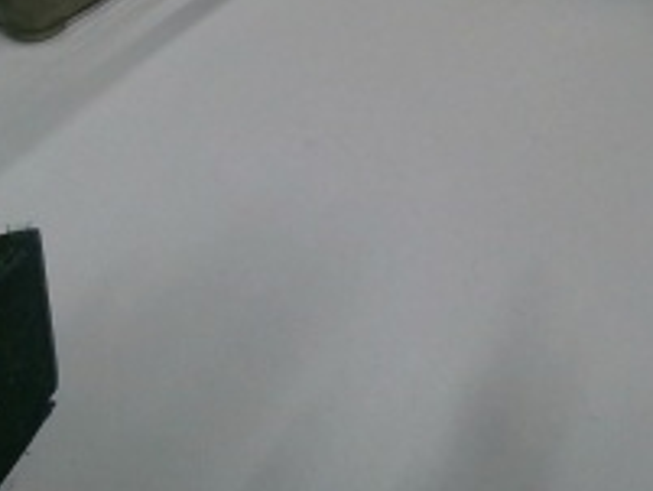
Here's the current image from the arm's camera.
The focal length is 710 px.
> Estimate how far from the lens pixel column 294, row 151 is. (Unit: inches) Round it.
I'd estimate 8 inches.
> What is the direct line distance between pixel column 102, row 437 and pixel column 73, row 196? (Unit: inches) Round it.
Estimated: 3 inches.
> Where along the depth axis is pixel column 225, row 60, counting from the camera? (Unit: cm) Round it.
It's 22 centimeters away.
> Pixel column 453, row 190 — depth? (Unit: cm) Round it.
It's 20 centimeters away.
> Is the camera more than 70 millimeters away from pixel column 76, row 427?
Yes.
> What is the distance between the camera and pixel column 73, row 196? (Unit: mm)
It's roughly 183 millimeters from the lens.
